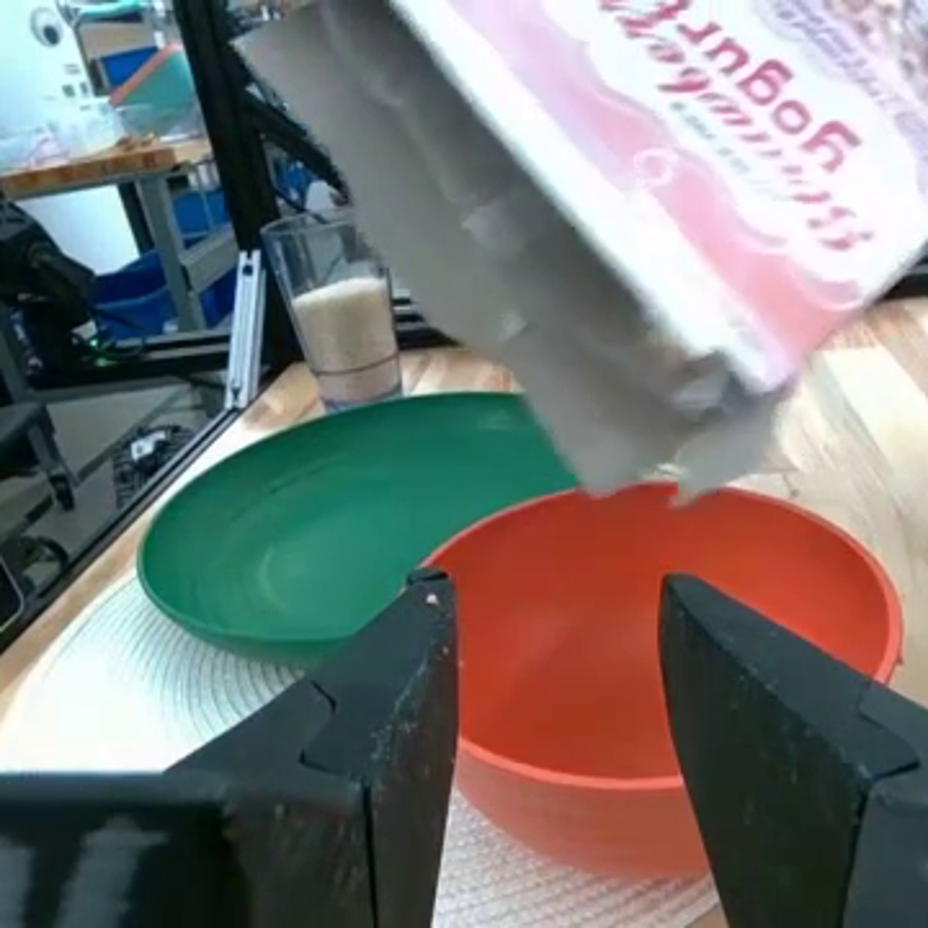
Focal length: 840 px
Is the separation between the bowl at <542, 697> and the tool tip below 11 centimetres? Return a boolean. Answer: False
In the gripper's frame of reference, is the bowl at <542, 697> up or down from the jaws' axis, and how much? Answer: 13.1 centimetres down
